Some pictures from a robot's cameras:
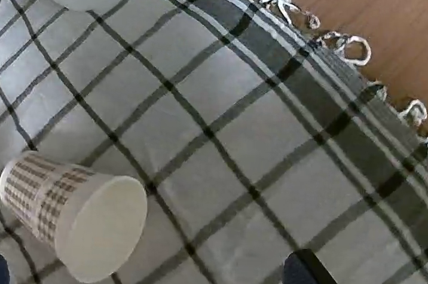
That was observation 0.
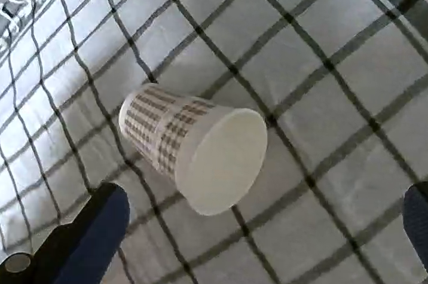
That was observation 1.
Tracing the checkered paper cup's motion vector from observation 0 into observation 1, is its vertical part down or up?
up

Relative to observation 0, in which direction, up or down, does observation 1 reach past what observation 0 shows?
down

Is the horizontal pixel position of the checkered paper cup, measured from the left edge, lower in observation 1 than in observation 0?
no

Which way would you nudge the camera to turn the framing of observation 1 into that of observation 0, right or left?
right

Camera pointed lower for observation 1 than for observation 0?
yes

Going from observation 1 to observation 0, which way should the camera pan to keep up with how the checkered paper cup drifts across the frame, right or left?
left

